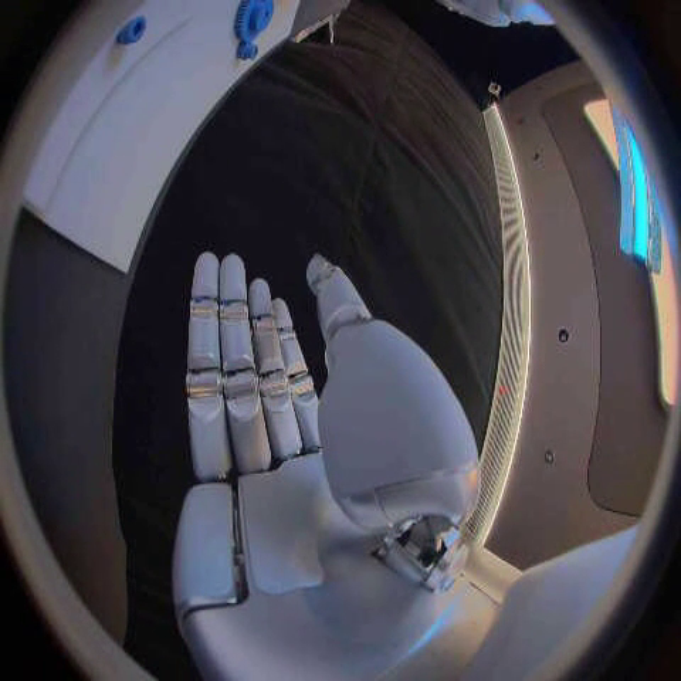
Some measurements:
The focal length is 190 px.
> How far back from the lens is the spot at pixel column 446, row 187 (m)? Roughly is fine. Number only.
0.80
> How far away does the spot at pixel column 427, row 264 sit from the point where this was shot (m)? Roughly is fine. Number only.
0.75
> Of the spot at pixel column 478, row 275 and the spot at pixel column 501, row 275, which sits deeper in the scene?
spot at pixel column 501, row 275
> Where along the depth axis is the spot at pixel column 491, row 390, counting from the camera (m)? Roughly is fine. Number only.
1.12
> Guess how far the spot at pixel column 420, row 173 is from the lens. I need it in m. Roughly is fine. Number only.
0.72
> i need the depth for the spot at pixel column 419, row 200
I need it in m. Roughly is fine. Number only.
0.72
